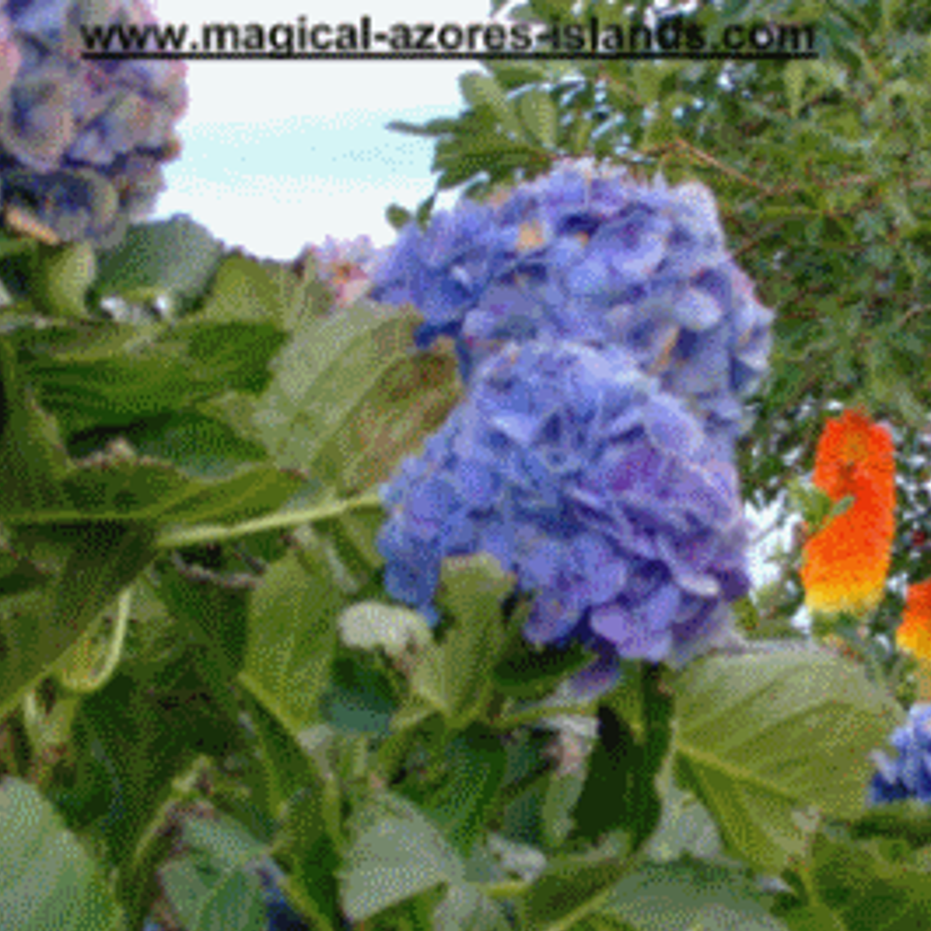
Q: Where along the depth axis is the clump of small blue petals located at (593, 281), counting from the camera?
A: Roughly 1372 millimetres from the viewpoint.
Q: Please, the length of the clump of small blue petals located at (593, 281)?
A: I'd put the clump of small blue petals located at (593, 281) at 180 millimetres.
